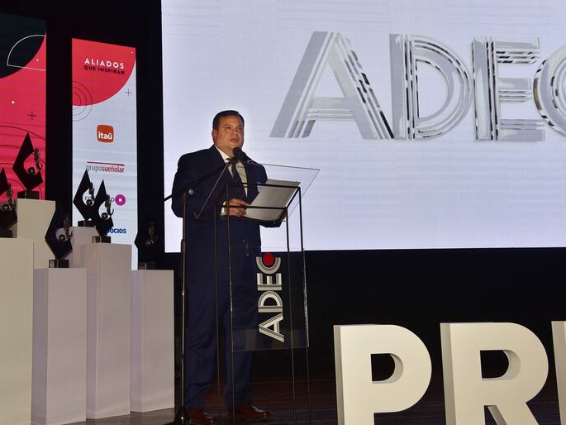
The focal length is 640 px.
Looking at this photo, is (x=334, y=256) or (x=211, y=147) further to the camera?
(x=334, y=256)

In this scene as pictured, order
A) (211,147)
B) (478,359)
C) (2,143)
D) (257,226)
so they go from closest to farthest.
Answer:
1. (478,359)
2. (257,226)
3. (211,147)
4. (2,143)

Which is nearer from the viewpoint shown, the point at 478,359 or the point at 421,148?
the point at 478,359

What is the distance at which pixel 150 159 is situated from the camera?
4.70m

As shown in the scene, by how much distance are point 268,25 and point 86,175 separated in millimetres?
1845

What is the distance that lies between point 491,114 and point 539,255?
1.15 m

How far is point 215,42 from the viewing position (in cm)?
465

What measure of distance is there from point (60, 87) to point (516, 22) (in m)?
3.46

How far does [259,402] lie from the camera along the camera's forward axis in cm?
392

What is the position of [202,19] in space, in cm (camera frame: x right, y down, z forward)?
(-58, -139, 464)

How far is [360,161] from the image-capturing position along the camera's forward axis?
4.71 m

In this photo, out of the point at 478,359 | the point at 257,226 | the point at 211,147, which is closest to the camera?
the point at 478,359

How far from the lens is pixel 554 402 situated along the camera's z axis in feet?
12.3

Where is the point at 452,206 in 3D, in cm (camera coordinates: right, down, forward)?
(125, -5, 476)

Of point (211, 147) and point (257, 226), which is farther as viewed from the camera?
point (211, 147)

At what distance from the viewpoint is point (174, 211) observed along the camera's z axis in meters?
3.69

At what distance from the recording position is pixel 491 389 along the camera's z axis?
231 cm

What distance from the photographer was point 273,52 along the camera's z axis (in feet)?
15.5

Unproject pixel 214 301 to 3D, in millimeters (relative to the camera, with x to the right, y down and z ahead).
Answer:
(-362, 469, 3389)

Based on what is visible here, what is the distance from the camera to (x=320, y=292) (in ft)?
15.9

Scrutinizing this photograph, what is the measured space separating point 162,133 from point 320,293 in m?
1.66

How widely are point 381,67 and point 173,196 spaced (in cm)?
229

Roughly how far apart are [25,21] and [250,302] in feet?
10.0
